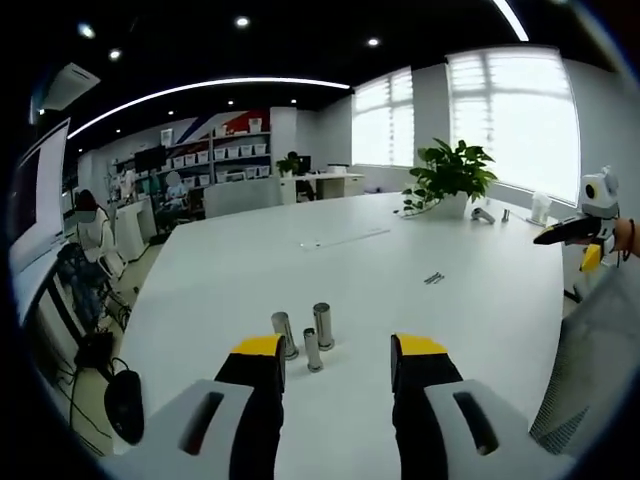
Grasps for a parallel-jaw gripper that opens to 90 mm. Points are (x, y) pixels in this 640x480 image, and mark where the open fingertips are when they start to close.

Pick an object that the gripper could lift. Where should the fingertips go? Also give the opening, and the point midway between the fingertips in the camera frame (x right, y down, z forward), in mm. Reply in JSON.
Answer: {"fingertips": [[289, 345], [337, 355]], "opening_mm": 55, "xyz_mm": [-24, 116, 209]}

